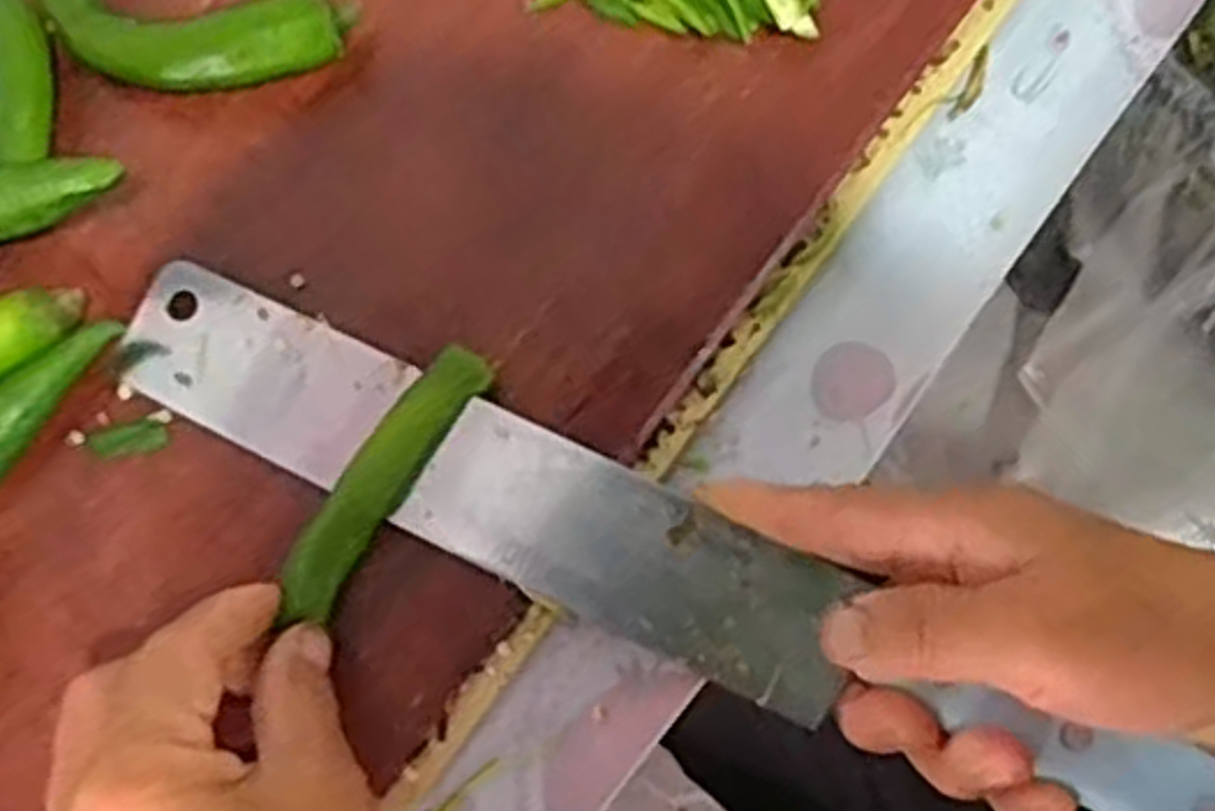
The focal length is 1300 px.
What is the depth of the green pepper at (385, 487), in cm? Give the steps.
Endpoints: (471, 350), (277, 628)
Physical span ≈ 9.5 cm
Span in pixels = √((471 − 277)² + (628 − 350)²) = 339 px
Depth = focal length × physical span / span in pixels = 1300 × 9.5 / 339 = 36.4 cm
